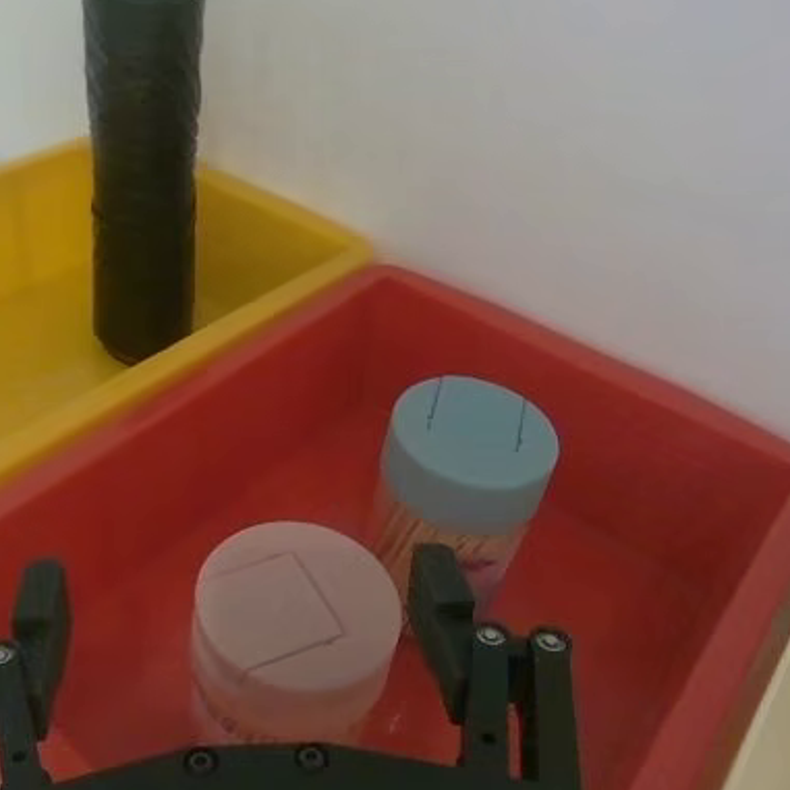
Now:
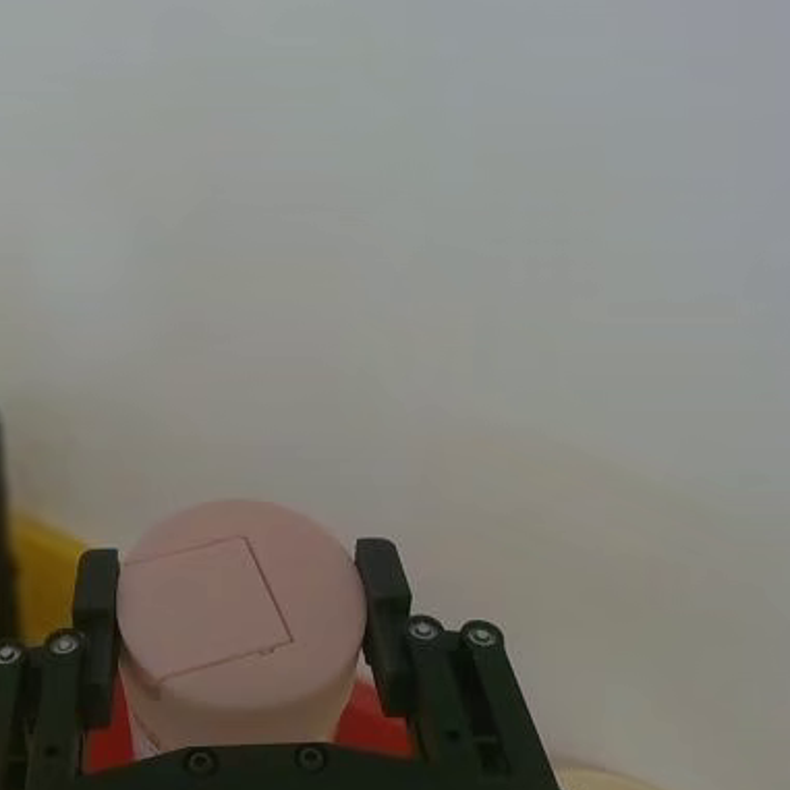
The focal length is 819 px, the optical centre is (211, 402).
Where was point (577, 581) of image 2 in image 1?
out of view
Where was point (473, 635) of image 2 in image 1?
on the gripper
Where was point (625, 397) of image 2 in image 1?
out of view
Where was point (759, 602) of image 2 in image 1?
out of view
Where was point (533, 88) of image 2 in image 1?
out of view
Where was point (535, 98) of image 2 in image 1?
out of view
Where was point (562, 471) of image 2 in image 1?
out of view
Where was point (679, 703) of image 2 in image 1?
out of view
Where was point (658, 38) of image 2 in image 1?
out of view
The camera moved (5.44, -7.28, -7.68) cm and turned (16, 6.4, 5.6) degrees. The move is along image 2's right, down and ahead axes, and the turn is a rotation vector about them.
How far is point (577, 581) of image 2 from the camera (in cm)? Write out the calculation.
Match in image 1: out of view, so can't triangulate
Estimated depth ≈ 31.5 cm
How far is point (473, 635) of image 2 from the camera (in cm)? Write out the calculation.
Match in image 1: it moves with the camera, so can't triangulate
Estimated depth ≈ 15.0 cm
